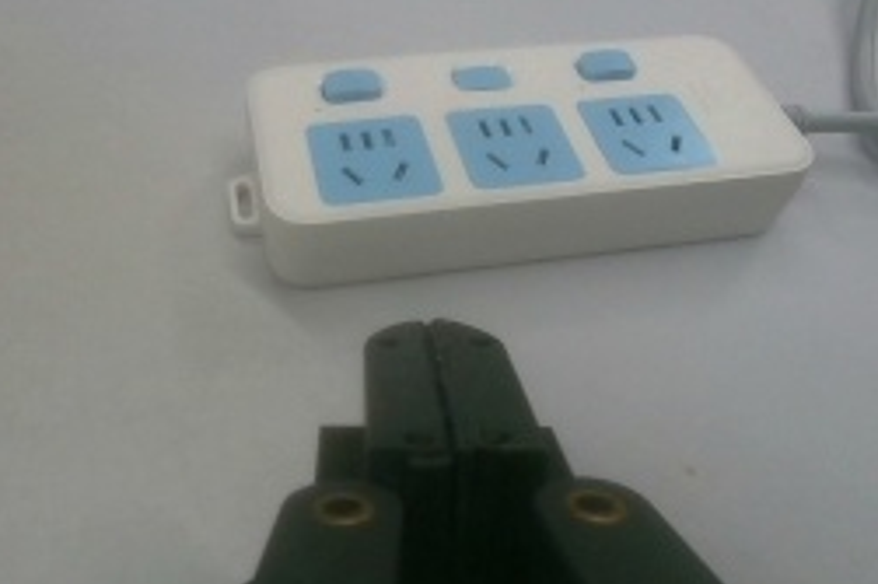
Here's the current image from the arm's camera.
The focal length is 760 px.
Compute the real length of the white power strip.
17.5 cm.
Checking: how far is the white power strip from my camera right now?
22.0 cm.
